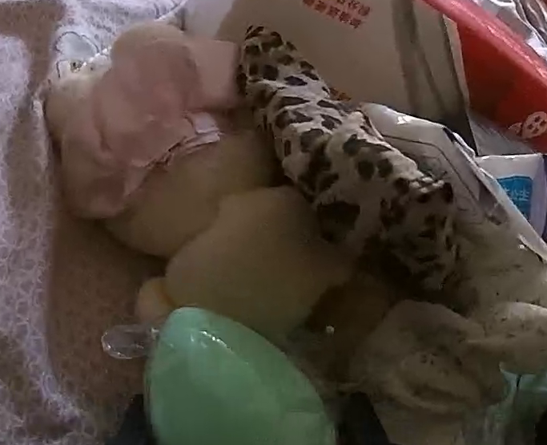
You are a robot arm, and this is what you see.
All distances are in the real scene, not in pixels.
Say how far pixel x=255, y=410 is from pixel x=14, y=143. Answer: 10.0 cm
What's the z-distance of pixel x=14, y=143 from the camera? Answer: 12.7 cm
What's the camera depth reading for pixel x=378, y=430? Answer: 9.6 cm
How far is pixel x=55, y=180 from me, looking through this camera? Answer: 12.8 cm
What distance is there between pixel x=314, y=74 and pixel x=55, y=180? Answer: 7.9 cm
